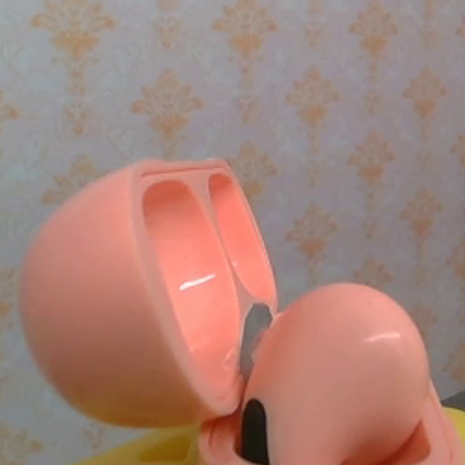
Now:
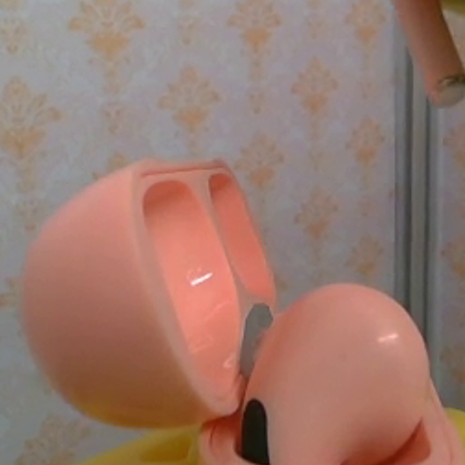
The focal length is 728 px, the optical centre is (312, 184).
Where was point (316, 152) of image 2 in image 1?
[423, 153]
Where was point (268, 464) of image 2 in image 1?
on the gripper
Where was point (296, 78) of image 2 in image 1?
[408, 83]
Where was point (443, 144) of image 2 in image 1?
out of view
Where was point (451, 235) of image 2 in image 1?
out of view
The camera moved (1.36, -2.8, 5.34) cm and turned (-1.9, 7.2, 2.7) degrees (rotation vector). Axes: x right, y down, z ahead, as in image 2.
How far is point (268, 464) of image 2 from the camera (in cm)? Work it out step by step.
Same point in image 1: it moves with the camera, so can't triangulate
Depth ≈ 5.7 cm
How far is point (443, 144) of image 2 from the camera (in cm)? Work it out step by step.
Same point in image 1: out of view, so can't triangulate
Depth ≈ 77.6 cm
